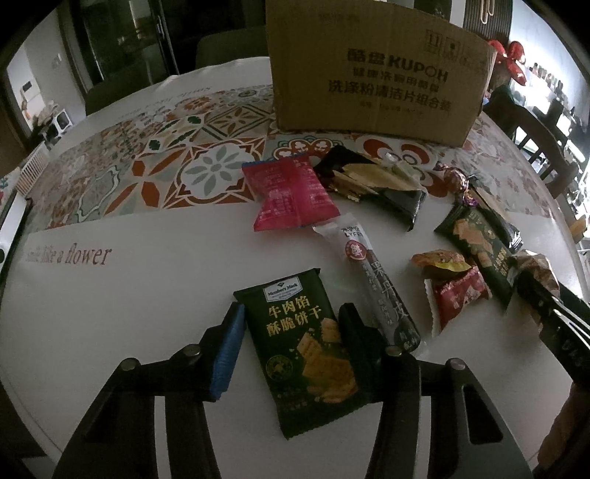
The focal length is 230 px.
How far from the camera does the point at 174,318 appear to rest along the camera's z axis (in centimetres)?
12.6

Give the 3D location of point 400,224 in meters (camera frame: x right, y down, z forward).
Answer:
(0.079, -0.019, 0.153)

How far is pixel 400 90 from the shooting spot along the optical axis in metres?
0.156

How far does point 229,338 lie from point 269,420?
0.181 ft

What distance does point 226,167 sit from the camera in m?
0.194

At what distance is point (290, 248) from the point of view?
0.482ft

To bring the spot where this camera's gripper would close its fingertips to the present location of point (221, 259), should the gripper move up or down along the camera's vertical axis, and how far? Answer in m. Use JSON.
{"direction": "up", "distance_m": 0.029}

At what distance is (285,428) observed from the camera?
0.089 metres

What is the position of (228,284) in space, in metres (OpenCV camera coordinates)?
(-0.040, 0.021, 0.137)

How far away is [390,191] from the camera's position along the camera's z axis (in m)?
0.149

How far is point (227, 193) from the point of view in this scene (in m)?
0.176

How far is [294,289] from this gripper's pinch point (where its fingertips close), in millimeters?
18

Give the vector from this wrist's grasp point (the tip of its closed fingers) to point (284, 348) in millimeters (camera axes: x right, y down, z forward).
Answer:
(-4, 14, -25)

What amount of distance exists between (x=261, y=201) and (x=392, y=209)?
98 mm

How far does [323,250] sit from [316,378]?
80 mm

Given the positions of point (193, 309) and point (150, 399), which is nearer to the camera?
point (150, 399)

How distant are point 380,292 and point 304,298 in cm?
4.1

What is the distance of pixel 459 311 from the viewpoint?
104 mm

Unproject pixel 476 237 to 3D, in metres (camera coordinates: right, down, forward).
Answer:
(0.142, -0.010, 0.132)

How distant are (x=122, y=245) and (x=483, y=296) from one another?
282mm

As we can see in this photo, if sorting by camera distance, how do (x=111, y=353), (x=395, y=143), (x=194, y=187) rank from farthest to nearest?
(x=395, y=143)
(x=194, y=187)
(x=111, y=353)

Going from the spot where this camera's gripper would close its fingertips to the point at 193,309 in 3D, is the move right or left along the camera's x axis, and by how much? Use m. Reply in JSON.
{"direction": "left", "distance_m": 0.061}

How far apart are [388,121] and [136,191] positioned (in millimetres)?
271

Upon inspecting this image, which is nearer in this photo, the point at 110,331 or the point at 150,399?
the point at 150,399

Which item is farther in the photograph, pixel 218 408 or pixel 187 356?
pixel 218 408

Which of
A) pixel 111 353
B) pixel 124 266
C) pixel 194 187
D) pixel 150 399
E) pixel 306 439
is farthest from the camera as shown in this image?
pixel 194 187

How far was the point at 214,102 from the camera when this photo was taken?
0.942 feet
